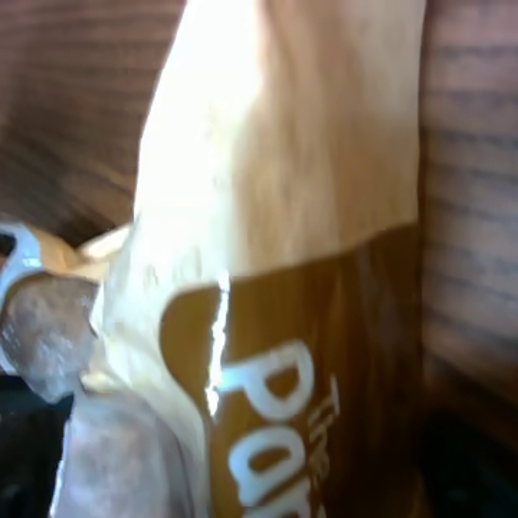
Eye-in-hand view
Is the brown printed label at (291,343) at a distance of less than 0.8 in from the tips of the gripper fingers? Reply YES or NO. NO
